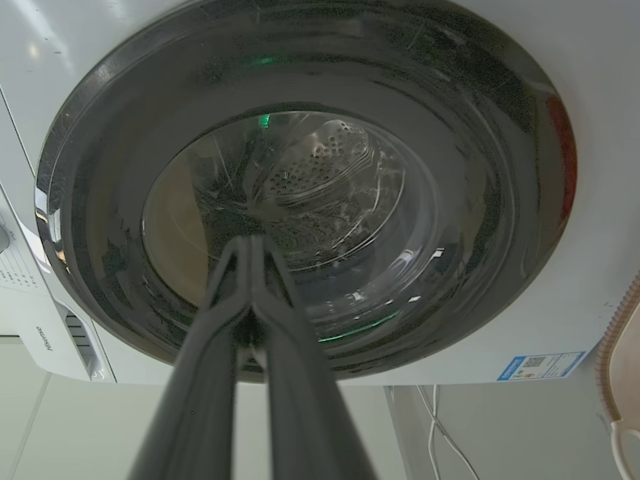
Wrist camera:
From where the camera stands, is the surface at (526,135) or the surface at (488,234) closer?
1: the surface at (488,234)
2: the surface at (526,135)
2
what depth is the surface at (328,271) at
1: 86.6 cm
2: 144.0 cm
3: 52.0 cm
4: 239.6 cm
3
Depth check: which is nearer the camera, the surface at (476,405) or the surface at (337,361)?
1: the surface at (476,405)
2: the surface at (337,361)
2
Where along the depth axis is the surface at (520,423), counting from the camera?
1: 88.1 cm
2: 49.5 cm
1
